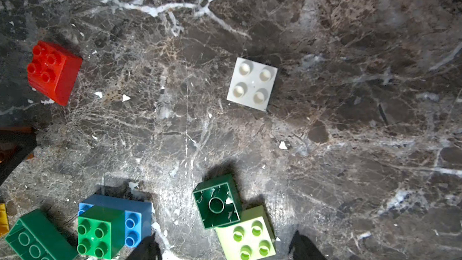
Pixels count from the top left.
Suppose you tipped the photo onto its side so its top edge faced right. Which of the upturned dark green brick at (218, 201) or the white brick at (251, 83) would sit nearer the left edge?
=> the upturned dark green brick
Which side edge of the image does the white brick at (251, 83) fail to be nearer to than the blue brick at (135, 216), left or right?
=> left
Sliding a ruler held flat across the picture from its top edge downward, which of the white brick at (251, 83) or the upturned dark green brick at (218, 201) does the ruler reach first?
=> the white brick
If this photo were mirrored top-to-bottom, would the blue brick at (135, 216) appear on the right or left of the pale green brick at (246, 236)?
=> left
